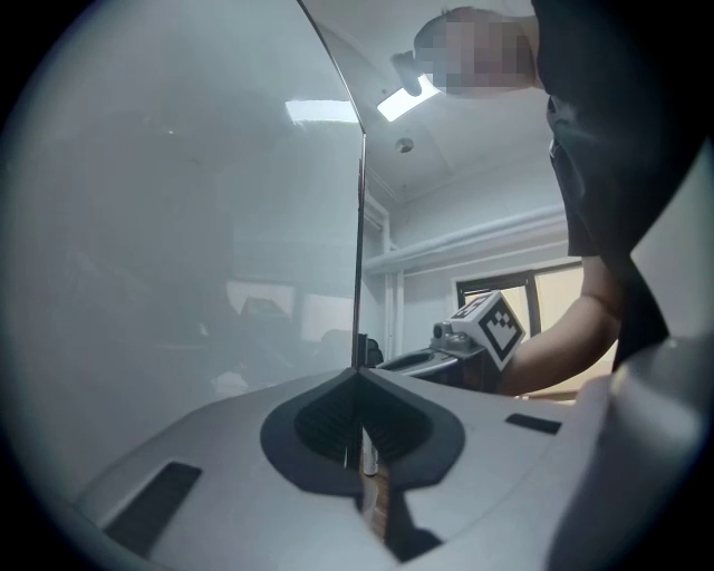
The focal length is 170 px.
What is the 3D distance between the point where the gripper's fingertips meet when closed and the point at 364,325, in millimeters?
2263

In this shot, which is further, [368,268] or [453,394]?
[368,268]

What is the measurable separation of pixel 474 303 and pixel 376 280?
2.462 metres

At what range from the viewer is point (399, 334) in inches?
86.32

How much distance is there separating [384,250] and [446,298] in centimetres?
105.7

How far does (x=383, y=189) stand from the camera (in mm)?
2291

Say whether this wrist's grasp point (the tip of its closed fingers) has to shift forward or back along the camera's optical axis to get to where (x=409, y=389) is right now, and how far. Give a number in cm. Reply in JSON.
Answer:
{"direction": "back", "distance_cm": 3.4}

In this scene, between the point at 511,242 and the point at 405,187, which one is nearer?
the point at 511,242

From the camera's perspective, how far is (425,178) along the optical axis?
7.232 ft

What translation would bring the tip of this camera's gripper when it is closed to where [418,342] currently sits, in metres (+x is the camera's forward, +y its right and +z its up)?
(2.005, 0.805, -0.717)

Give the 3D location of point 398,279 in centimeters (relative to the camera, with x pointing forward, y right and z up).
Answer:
(240.5, 59.3, 8.7)

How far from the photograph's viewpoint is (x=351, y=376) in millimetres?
100

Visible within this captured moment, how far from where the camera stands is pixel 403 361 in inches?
8.28

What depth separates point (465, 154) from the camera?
1680 mm

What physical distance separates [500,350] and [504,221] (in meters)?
1.734

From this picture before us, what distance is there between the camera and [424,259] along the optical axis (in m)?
1.954

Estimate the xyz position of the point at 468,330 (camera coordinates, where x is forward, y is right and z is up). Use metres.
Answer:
(0.162, 0.120, -0.050)

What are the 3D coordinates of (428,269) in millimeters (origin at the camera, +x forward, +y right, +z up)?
(2283, 1007, 228)

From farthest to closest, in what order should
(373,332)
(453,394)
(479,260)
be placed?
(373,332)
(479,260)
(453,394)

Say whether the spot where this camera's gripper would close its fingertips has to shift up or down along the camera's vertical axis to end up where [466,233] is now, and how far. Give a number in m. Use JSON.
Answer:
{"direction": "up", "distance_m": 0.567}

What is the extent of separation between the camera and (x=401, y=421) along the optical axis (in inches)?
2.63

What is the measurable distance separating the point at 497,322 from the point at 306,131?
13.39 inches

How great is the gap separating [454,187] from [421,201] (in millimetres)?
524

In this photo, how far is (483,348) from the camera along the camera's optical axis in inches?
5.46

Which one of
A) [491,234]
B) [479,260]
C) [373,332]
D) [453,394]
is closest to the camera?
[453,394]

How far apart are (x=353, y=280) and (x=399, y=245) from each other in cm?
223.6
